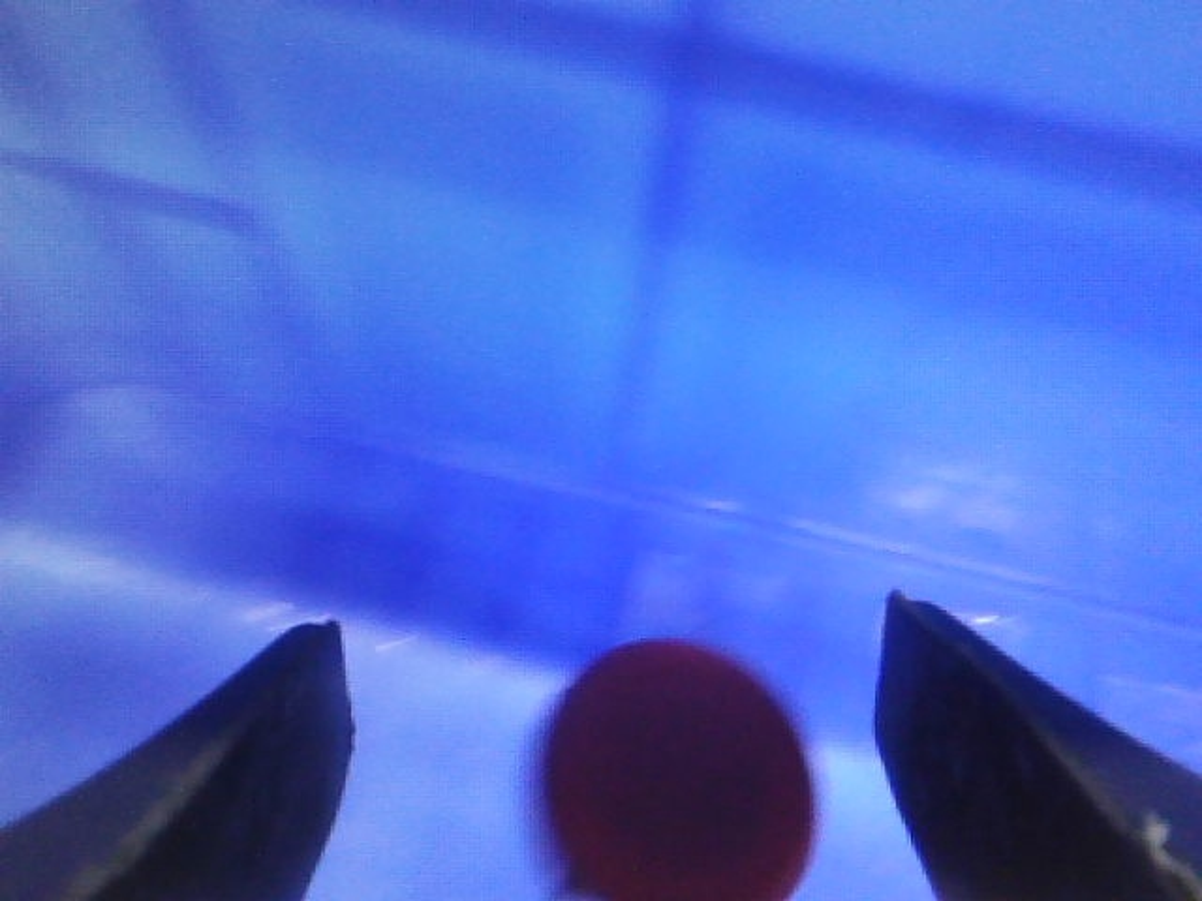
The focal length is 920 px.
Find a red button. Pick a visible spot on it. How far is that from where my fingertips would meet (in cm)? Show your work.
Where the fingertips would meet: pixel (619, 682), depth ≈ 11.7 cm
Red button: pixel (680, 770), depth ≈ 12.2 cm
Forward = object depth − fingertip depth = 12.2 − 11.7 = 0.5 cm
Right of the fingertips ≈ 0.8 cm
Down from the fingertips ≈ 1.3 cm
Distance = √(forward² + right² + down²) = √(0.5² + 0.8² + 1.3²) = 1.6 cm
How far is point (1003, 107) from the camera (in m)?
0.105
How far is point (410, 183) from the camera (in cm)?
13.9
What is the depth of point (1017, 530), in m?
0.189
